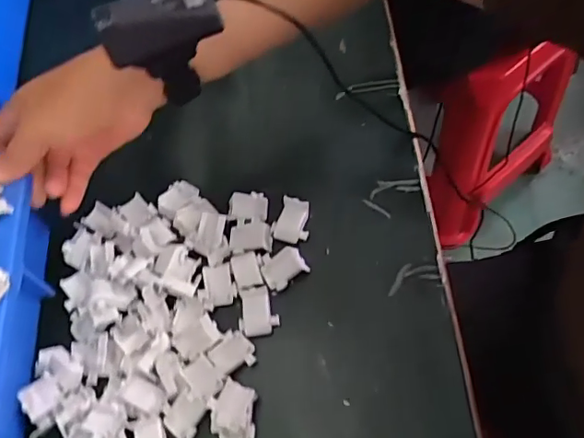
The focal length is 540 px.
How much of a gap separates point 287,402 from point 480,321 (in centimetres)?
24.5

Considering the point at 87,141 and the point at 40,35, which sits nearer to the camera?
the point at 87,141

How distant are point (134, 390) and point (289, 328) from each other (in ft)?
0.38

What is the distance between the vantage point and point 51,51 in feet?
1.80

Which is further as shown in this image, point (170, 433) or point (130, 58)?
point (170, 433)

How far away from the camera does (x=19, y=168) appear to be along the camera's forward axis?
383 millimetres

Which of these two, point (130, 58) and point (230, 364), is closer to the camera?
point (130, 58)

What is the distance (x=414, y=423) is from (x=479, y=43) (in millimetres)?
635

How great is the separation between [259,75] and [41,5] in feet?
0.75

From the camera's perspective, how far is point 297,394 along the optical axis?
14.67 inches

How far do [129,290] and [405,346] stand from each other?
20.7 centimetres

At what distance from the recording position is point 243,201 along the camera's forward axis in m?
0.43

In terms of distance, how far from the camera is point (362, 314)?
394mm

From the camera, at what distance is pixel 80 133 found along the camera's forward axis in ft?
1.24

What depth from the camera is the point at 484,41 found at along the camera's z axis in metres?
0.81

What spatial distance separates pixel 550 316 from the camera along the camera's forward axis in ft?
1.68

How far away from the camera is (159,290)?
1.312 ft

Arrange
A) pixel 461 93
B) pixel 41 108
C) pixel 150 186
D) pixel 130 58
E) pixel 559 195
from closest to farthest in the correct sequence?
1. pixel 130 58
2. pixel 41 108
3. pixel 150 186
4. pixel 461 93
5. pixel 559 195

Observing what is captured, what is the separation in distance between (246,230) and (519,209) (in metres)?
1.07

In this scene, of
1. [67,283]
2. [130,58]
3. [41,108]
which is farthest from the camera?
[67,283]

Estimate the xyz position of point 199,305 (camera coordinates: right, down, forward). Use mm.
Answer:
(-70, 66, 406)

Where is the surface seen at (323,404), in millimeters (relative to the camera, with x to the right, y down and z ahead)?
(22, 127, 367)

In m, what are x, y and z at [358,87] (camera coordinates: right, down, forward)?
(0.061, -0.120, 0.491)
